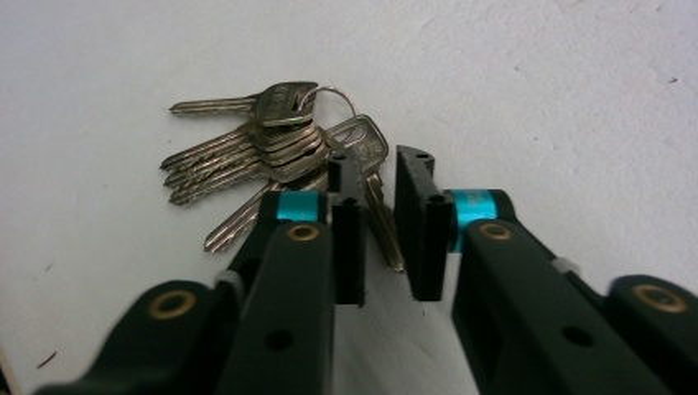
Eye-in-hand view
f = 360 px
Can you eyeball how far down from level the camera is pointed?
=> Around 71°.
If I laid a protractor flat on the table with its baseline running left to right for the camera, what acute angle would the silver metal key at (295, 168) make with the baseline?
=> Around 12°.
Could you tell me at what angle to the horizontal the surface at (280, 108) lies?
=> Around 9°.
